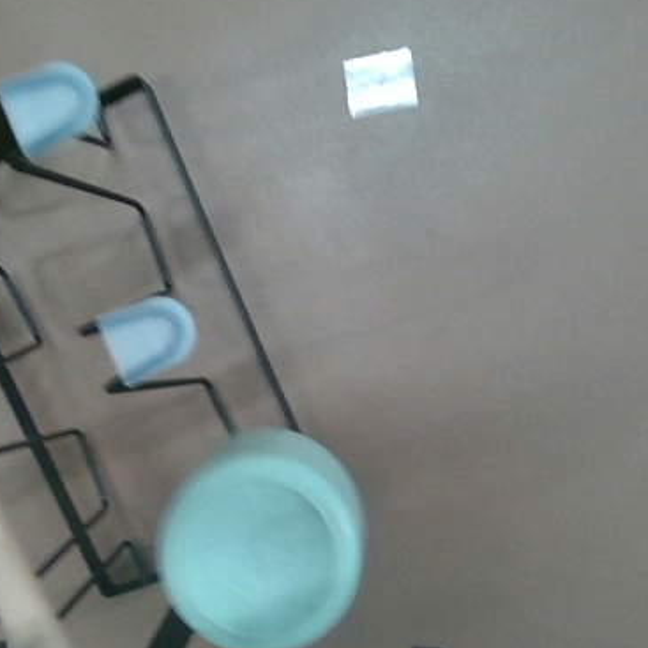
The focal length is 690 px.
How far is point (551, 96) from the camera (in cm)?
30.0
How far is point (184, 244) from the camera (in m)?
0.332
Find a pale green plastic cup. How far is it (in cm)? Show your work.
Position in the image: (260, 542)
Edge pixels: (196, 470), (336, 624)
Span in pixels = sqrt((336 - 196)^2 + (624 - 470)^2) = 208 px
Actual span ≈ 6.1 cm
Depth = focal length * actual span / span in pixels = 690 * 6.1 / 208 = 20.2 cm
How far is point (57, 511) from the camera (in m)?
0.368
